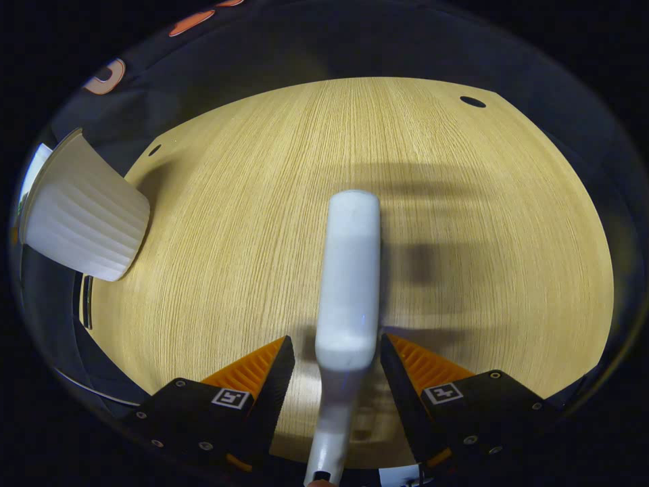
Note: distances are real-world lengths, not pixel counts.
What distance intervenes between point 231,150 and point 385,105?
224mm

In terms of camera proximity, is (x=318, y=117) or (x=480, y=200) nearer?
(x=480, y=200)

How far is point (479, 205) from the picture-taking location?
151 millimetres

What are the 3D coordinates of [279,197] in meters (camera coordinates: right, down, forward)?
(-0.041, -0.048, 0.192)

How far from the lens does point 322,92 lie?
287 millimetres

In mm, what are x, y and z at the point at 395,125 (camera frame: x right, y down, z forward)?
(83, -159, 211)

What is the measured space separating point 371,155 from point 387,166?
23 mm

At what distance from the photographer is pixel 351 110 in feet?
0.791

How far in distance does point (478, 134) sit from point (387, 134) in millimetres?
128

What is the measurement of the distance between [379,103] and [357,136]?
0.104 metres

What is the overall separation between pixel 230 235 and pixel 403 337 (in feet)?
0.565

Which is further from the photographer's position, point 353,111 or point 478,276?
point 353,111

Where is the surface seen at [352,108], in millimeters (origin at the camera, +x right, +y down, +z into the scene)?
(37, -211, 243)

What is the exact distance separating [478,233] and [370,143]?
147mm

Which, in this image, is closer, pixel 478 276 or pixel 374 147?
pixel 478 276

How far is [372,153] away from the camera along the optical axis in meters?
0.196

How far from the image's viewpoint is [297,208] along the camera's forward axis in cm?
18.3

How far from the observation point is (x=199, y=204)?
21.5cm

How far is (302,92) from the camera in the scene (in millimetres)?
302

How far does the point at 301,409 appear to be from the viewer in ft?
0.372

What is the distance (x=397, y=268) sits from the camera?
146 millimetres
